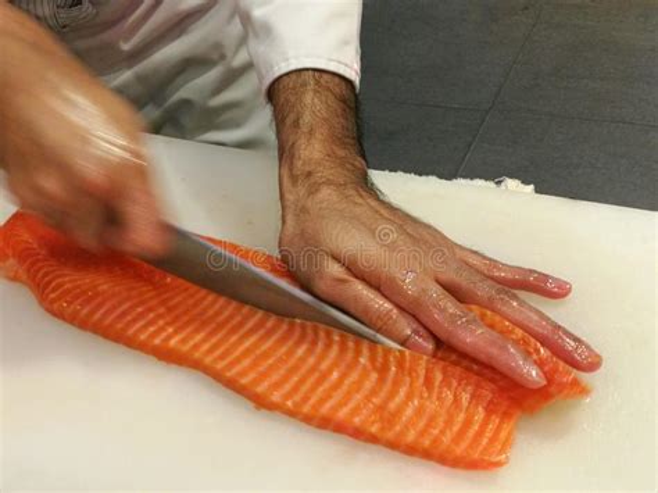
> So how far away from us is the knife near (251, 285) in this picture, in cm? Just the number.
71.3
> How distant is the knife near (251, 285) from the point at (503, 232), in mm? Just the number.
190
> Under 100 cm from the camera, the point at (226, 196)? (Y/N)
Y
